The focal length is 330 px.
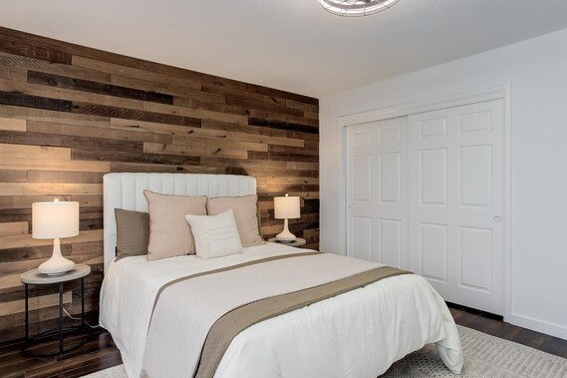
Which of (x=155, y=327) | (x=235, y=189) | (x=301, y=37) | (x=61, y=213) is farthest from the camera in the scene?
(x=235, y=189)

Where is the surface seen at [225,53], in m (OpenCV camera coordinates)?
(-0.55, -1.27, 3.09)

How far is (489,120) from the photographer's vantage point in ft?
10.6

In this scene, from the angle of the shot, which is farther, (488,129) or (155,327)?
(488,129)

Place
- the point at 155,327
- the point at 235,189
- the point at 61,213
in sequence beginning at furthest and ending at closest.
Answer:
the point at 235,189
the point at 61,213
the point at 155,327

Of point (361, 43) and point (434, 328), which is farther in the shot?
point (361, 43)

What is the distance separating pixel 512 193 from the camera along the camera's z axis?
10.1 ft

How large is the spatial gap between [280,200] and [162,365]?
247 centimetres

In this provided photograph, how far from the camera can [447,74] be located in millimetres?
3469

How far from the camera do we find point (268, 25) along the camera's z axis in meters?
2.56

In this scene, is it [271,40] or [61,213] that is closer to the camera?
[61,213]

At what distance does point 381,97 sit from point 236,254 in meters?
2.62

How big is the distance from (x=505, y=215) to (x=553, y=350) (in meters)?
1.10

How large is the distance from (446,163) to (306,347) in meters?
2.76

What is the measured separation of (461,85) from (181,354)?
134 inches

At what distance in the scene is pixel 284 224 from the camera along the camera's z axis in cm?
419

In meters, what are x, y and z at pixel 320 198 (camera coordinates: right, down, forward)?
(0.52, 0.14, 4.83)

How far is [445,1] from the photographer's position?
7.50ft

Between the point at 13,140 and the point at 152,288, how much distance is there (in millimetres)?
1746

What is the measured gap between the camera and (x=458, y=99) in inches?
134

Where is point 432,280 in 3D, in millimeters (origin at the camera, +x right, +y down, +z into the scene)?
(1622, 998, 3705)

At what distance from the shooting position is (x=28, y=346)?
246 centimetres

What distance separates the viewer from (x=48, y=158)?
2691 millimetres
